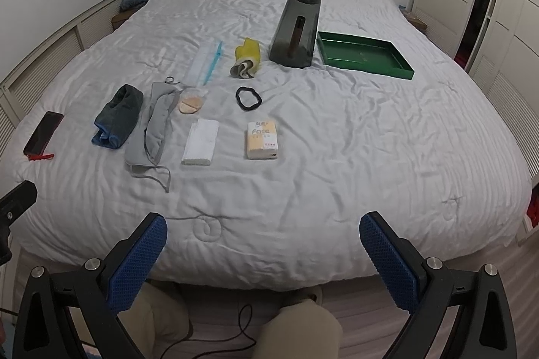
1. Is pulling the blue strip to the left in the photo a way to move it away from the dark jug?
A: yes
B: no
A
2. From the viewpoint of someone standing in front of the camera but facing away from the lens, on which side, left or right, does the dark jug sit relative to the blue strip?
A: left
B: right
B
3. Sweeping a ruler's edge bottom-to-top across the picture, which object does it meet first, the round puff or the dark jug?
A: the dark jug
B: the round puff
B
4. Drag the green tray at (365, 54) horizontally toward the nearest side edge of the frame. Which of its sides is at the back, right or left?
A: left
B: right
A
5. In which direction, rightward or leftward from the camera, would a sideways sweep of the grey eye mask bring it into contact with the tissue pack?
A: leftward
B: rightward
B
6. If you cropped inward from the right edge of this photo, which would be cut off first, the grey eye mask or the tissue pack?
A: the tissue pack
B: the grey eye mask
A
